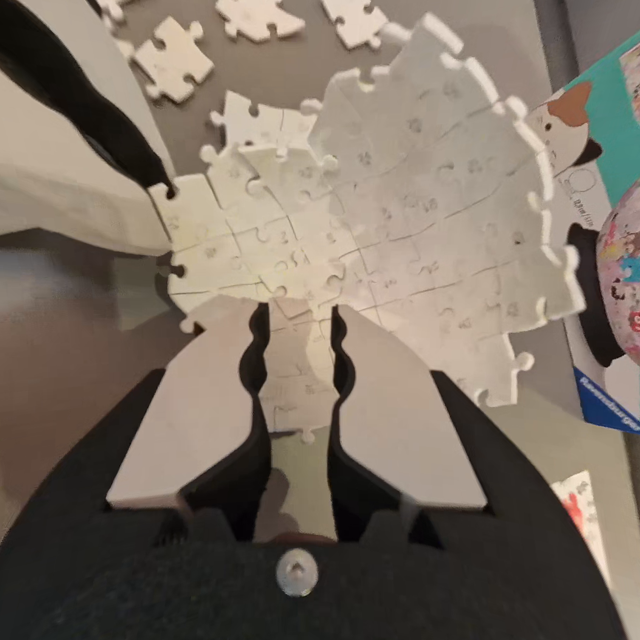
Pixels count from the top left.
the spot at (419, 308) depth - 0.137m
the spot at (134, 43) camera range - 0.160m
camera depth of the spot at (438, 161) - 0.112m
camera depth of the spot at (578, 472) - 0.220m
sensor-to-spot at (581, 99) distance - 0.185m
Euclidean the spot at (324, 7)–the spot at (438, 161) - 0.139m
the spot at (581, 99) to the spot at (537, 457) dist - 0.196m
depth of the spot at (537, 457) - 0.212m
